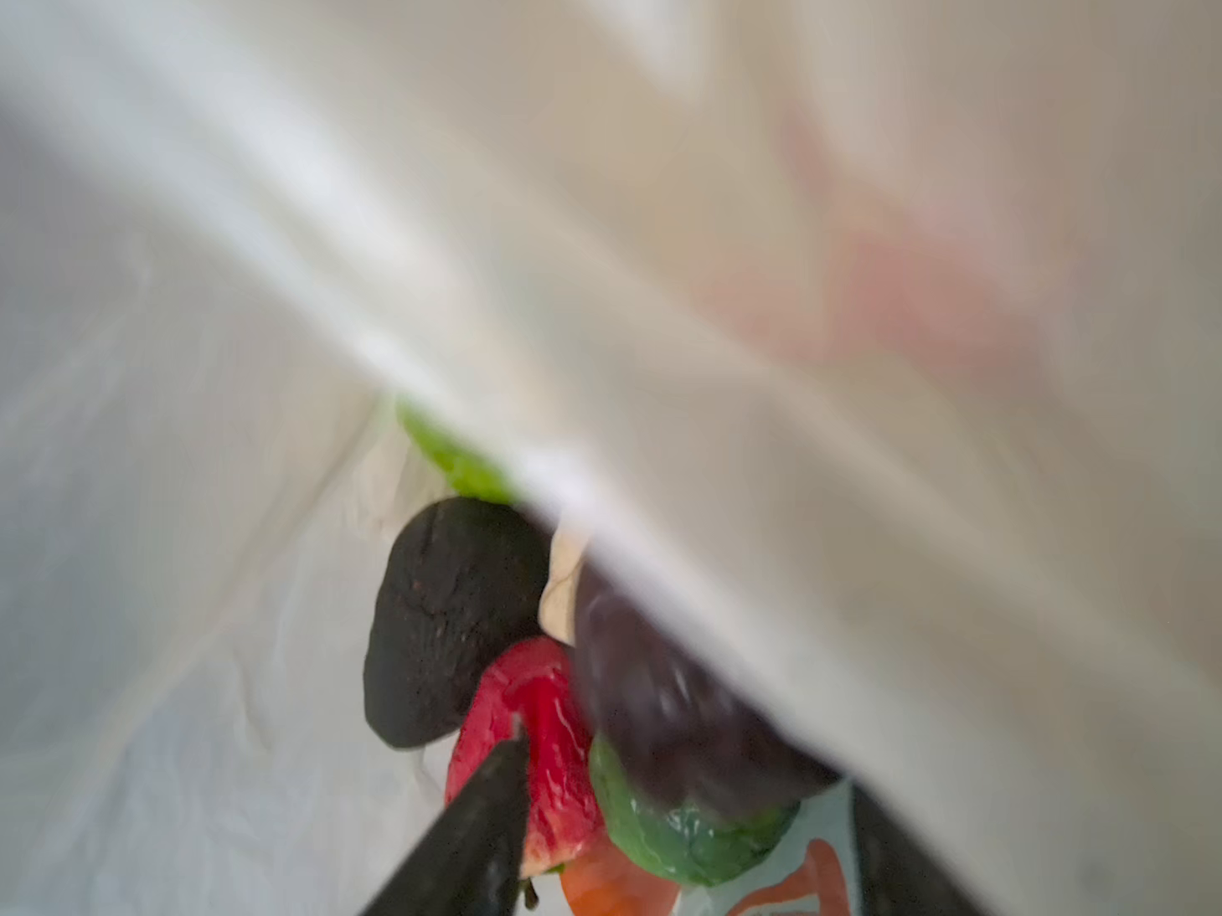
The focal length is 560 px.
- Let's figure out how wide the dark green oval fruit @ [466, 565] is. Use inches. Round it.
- about 2 in
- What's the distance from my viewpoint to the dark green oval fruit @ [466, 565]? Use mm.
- about 194 mm
